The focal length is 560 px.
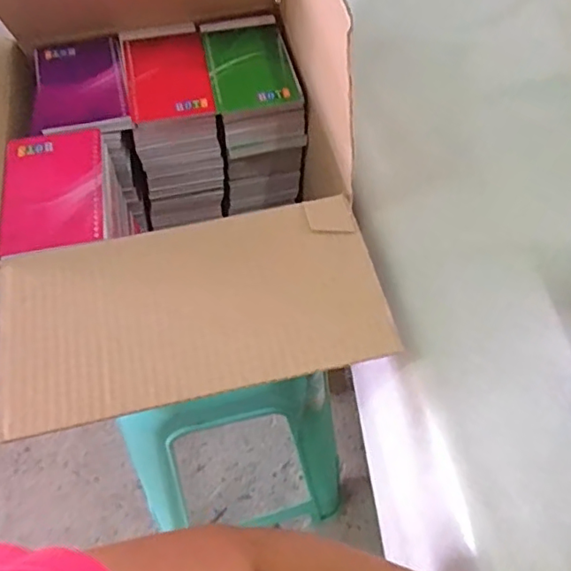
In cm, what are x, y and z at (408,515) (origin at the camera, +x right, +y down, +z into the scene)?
(8.9, 16.7, 40.7)

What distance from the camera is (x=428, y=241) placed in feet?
1.54

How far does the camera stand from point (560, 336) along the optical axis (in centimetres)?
41.1

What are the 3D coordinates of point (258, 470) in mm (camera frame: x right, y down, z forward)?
(-55, 380, 1154)

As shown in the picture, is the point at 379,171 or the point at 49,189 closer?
the point at 49,189

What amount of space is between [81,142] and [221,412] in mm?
357

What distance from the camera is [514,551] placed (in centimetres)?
33.6

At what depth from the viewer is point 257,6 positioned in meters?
0.58

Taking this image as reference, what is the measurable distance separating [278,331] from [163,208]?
28.8cm

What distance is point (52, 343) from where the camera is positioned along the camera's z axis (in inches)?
15.08

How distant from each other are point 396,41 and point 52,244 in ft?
1.32

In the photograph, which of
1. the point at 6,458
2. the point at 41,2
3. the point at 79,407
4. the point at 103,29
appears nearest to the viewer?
the point at 79,407

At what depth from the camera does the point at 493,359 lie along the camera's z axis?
1.309 feet

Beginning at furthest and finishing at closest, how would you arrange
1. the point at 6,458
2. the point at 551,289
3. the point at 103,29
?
the point at 6,458, the point at 103,29, the point at 551,289

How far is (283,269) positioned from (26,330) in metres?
0.18

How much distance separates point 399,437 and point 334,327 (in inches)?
4.25

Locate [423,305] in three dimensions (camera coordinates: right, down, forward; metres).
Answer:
(0.105, 0.015, 0.427)

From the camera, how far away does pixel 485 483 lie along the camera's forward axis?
14.01 inches

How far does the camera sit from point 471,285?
1.452ft

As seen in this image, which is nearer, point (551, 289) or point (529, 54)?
point (551, 289)

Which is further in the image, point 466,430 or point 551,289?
point 551,289

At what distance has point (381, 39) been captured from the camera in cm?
58.5

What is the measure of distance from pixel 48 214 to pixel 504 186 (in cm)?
38.9
